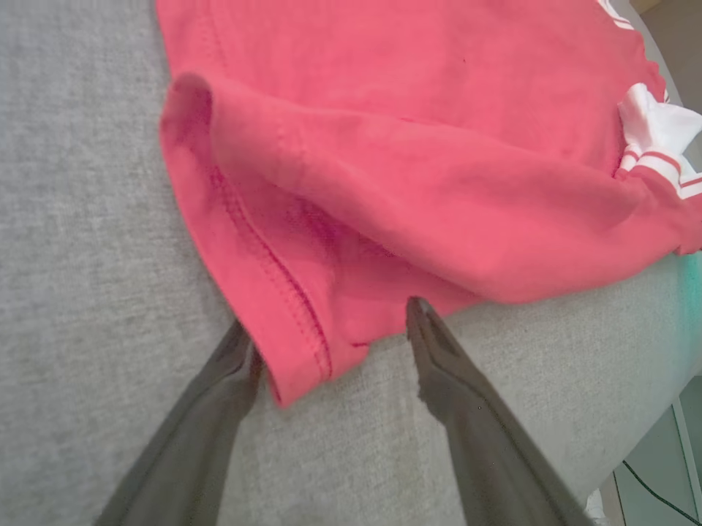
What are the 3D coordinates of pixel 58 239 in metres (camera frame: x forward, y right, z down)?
(0.079, -0.068, -0.005)

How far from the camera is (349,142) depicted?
0.109 m

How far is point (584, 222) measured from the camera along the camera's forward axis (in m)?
0.166

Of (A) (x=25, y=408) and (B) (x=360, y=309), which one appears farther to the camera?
(B) (x=360, y=309)

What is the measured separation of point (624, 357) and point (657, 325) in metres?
0.068

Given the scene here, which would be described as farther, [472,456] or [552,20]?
[552,20]

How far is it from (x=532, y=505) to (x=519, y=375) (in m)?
0.120

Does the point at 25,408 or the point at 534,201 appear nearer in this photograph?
the point at 25,408

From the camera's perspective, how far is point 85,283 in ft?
0.263

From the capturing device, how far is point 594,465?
208mm

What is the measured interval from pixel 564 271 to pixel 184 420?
0.485ft

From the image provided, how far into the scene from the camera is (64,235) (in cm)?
8.0

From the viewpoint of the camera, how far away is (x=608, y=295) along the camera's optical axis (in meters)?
0.216

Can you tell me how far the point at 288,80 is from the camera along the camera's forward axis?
118 millimetres

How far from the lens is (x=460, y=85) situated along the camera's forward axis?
0.161 m

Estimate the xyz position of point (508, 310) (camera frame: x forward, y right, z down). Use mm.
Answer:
(161, 70, 21)

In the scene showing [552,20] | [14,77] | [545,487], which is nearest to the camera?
[545,487]

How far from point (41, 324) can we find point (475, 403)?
0.311ft

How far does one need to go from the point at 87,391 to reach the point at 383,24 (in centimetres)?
15.9

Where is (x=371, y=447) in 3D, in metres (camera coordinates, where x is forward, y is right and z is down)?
(0.116, 0.007, 0.061)

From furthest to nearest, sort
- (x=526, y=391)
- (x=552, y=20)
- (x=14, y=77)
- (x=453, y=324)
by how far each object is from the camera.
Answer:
1. (x=552, y=20)
2. (x=526, y=391)
3. (x=453, y=324)
4. (x=14, y=77)

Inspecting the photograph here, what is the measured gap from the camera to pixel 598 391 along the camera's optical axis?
20.5 centimetres

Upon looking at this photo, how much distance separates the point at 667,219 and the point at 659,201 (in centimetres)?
1.4
